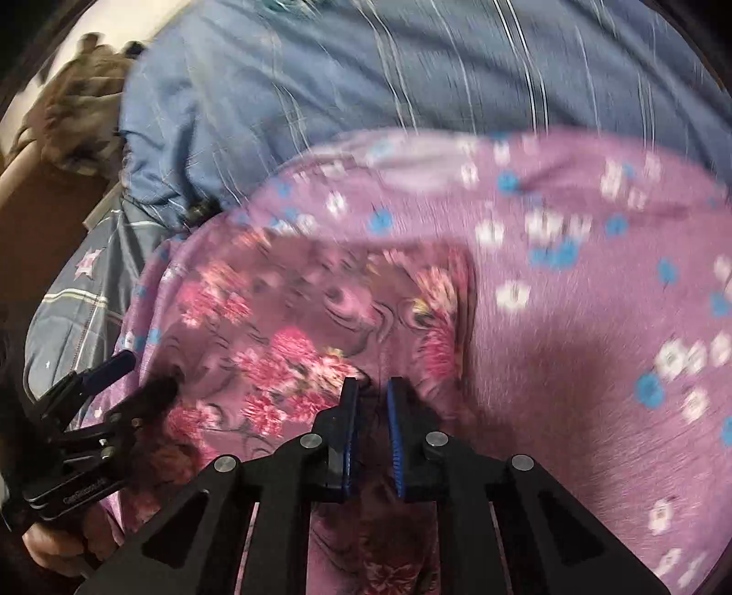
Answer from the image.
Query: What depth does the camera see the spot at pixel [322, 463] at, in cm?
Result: 7.4 cm
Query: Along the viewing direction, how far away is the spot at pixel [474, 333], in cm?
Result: 14.1 cm
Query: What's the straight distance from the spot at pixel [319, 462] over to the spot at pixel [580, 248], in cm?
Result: 19.0 cm
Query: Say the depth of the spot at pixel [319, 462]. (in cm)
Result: 7.4 cm
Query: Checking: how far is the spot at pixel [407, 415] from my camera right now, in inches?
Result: 3.6 in
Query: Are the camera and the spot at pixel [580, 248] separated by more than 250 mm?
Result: no
